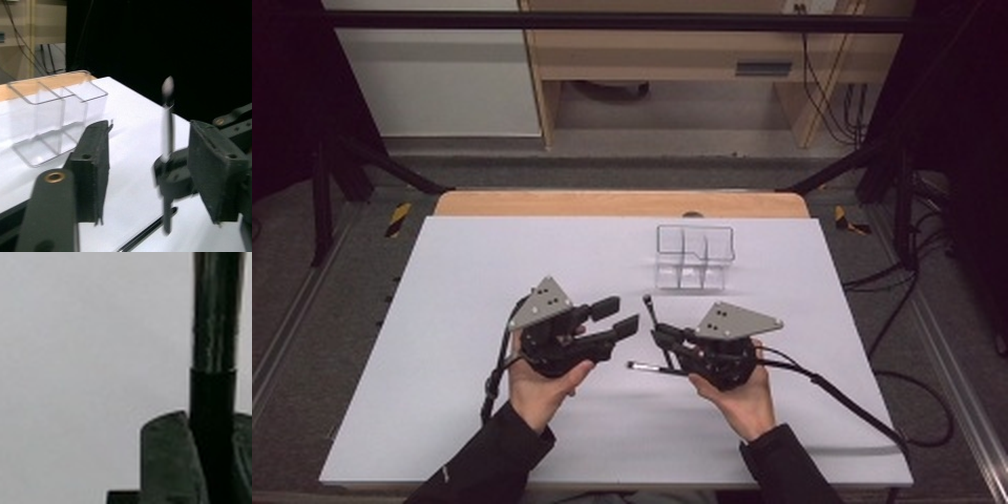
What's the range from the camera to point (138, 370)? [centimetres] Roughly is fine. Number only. 35
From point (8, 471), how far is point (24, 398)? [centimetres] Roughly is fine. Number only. 6
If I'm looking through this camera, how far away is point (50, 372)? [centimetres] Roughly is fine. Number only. 35
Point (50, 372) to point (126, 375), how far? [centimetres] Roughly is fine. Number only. 5
